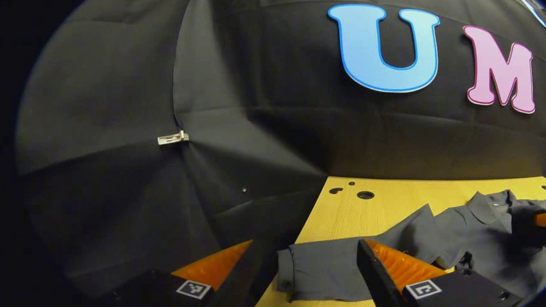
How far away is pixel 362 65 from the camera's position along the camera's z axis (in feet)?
1.452

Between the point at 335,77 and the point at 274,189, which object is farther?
the point at 274,189

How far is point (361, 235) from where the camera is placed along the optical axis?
0.356 metres

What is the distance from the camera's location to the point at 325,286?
224 mm

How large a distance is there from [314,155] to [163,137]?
0.475 m

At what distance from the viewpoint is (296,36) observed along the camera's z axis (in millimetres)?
477

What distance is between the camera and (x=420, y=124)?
45.3cm

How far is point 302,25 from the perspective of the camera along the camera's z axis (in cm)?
45.4

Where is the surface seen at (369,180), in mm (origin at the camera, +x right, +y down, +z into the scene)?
(323, 104, 602)

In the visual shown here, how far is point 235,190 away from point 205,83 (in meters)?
0.404

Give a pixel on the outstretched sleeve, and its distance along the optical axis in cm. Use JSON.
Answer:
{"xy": [325, 271], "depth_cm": 25.8}

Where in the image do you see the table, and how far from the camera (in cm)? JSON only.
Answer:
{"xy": [340, 218], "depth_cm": 43.5}

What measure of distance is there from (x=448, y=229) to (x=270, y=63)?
2.186 feet

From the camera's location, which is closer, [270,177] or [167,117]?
[167,117]

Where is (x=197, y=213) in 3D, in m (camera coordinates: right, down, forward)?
(-0.252, 0.216, 0.582)

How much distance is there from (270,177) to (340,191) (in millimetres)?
239

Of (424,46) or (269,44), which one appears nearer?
(424,46)

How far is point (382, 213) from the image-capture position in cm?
41.8

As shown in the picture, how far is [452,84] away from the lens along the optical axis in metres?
0.355
